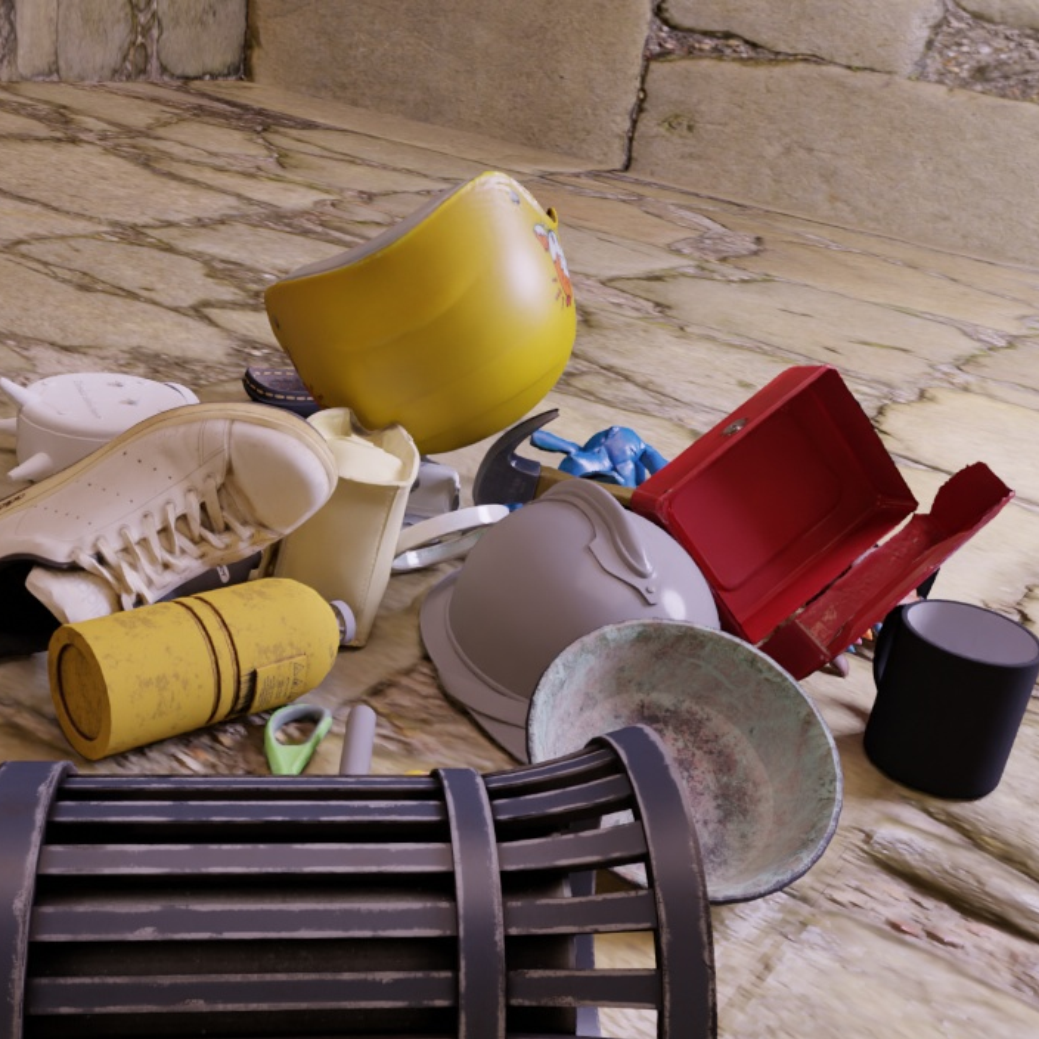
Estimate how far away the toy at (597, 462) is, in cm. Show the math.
Endpoints: (543, 468), (667, 463)
Physical size ≈ 9.8 cm
Apparent size = sqrt((667 - 543)^2 + (468 - 463)^2) = 124 px
Focal length ≈ 1350 px
Distance from the camera = focal length * physical size / apparent size = 1350 * 9.8 / 124 = 106.7 cm
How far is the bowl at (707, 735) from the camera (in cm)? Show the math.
Endpoints: (567, 646), (828, 847)
Physical size ≈ 16.3 cm
Apparent size = sqrt((828 - 567)^2 + (847 - 646)^2) = 329 px
Distance from the camera = focal length * physical size / apparent size = 1350 * 16.3 / 329 = 66.9 cm
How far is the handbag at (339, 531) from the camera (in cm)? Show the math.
Endpoints: (402, 427), (343, 641)
Physical size ≈ 13.7 cm
Apparent size = sqrt((402 - 343)^2 + (641 - 427)^2) = 222 px
Distance from the camera = focal length * physical size / apparent size = 1350 * 13.7 / 222 = 83.3 cm
